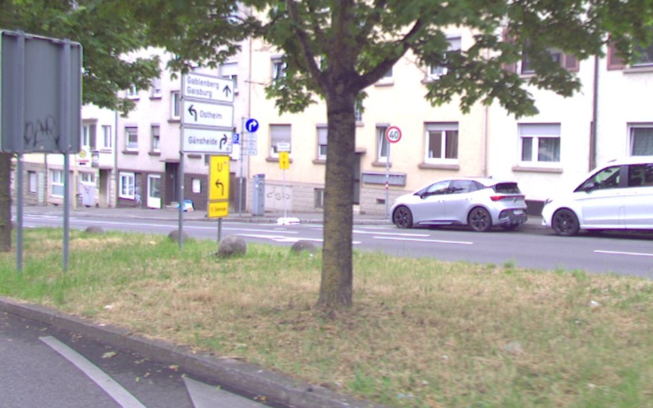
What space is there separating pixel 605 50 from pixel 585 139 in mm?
12883

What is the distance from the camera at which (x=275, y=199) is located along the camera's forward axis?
30.8 m

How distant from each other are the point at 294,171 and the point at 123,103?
1408cm

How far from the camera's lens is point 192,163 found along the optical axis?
35.5 metres

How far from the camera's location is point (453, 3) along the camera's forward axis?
439 cm

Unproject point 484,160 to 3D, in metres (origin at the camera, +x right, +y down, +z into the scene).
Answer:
(5.25, -1.41, 22.49)

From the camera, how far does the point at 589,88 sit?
269 inches

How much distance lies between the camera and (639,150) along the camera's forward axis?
1904 cm

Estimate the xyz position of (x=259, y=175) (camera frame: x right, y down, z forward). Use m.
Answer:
(-2.63, -1.14, 27.96)

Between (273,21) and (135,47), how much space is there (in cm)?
677

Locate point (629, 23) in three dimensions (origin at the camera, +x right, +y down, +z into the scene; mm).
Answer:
(3195, -1841, 6939)

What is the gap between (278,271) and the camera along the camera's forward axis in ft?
33.6

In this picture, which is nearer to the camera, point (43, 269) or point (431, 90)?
point (431, 90)

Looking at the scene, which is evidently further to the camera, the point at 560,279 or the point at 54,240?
the point at 54,240

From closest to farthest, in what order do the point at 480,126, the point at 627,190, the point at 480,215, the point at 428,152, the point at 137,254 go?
the point at 137,254, the point at 627,190, the point at 480,215, the point at 480,126, the point at 428,152

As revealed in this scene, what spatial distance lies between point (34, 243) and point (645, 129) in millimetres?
16025

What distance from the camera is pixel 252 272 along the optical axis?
32.5ft

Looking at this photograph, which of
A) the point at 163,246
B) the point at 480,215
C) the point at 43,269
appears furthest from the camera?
the point at 480,215

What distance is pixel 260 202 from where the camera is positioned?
1110 inches

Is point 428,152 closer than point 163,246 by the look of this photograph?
No

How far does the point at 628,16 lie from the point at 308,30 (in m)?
3.13

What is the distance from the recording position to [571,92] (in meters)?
7.10

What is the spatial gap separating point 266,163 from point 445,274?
22408 millimetres
